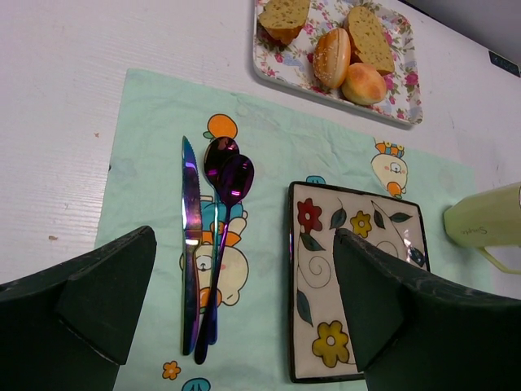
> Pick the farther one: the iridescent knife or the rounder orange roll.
Looks like the rounder orange roll.
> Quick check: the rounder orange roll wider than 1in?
Yes
